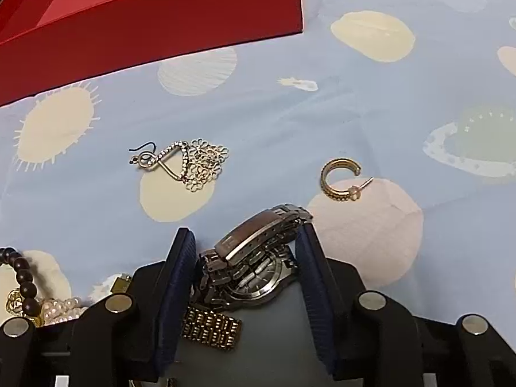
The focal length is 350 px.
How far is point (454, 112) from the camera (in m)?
0.142
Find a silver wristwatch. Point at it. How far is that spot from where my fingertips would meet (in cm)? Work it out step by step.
Where the fingertips would meet: pixel (246, 241), depth ≈ 12.9 cm
Silver wristwatch: pixel (247, 267), depth ≈ 11.5 cm
Ahead = object depth - fingertip depth = 11.5 - 12.9 = -1.4 cm
Right of the fingertips ≈ 0.0 cm
Down from the fingertips ≈ 0.6 cm
Total distance = sqrt(ahead^2 + right^2 + down^2) = sqrt((-1.4)^2 + 0.0^2 + 0.6^2) = 1.5 cm
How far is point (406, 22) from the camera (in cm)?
18.3
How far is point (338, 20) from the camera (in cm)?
19.4
